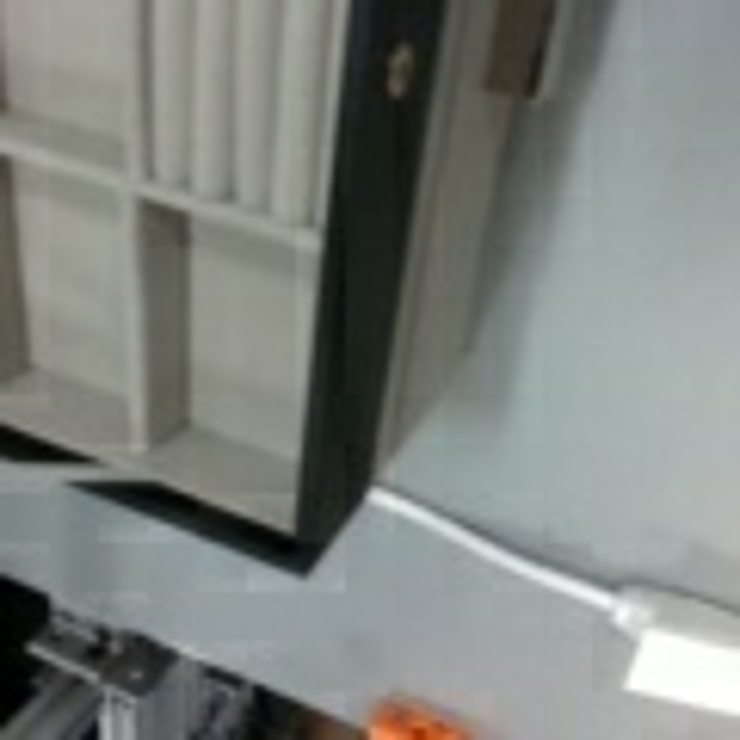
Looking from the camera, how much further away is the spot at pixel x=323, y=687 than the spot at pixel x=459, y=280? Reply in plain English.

16.3 cm, approximately.

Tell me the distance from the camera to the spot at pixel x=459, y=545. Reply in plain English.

I'd say 36.5 cm.

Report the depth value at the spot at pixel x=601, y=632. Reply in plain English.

35.6 cm or so.

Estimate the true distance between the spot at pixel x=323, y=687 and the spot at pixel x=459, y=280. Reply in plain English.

Straight line: 24.1 cm.

